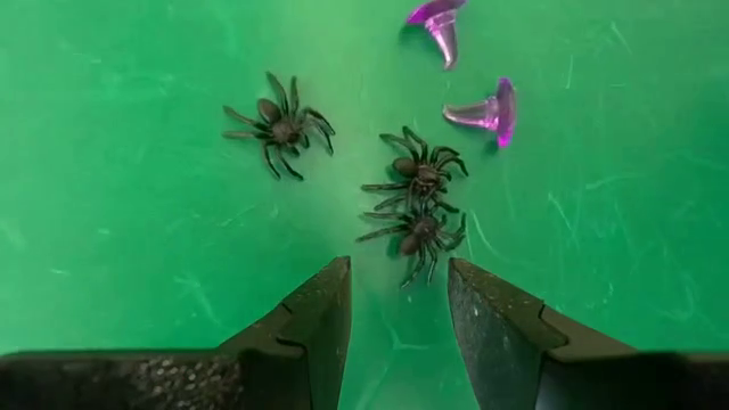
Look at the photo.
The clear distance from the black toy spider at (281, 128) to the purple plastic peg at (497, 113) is 0.039 metres.
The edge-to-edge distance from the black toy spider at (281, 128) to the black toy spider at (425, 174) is 0.014 metres.
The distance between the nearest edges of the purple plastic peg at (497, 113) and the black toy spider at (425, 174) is 0.009 metres.
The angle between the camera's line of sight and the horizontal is 77°.
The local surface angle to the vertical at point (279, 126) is 87°.
